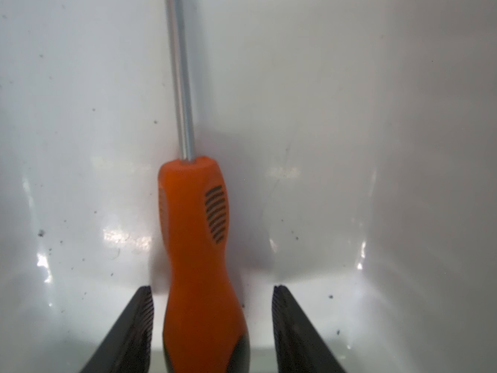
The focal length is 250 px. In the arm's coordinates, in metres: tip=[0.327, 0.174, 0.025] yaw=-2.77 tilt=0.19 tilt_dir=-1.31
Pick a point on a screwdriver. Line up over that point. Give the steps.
Screwdriver: at (198, 249)
Going straight down, the gripper lands at: (222, 303)
Gap right in the picture: about -0.007 m
Gap up in the picture: about 0.028 m
Picture right, in the arm's axes = (cos(yaw), sin(yaw)) = (cos(-2.77), sin(-2.77)) = (-0.932, -0.363)
Picture up, in the arm's axes = (-sin(yaw), cos(yaw)) = (0.363, -0.932)
Move = gap right * picture right + gap up * picture up = -0.007 * (-0.932, -0.363) + 0.028 * (0.363, -0.932) = (0.017, -0.024) m
Goal = tip + move = (0.327, 0.174) + (0.017, -0.024) = (0.344, 0.150) m
Length of the move = sqrt(0.017^2 + (-0.024)^2) = 0.029 m
Lined up to begin with (within 0.02 m)? 0.029 >= 0.02, so no
